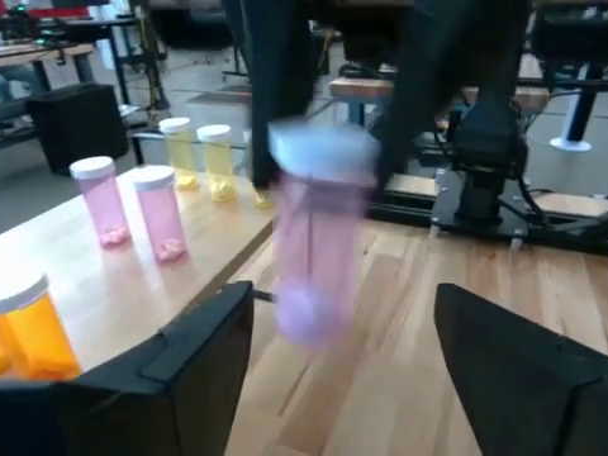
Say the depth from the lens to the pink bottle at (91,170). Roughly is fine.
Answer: Maybe 11 inches.
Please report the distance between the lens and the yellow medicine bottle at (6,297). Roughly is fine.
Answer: It's 6 inches away.
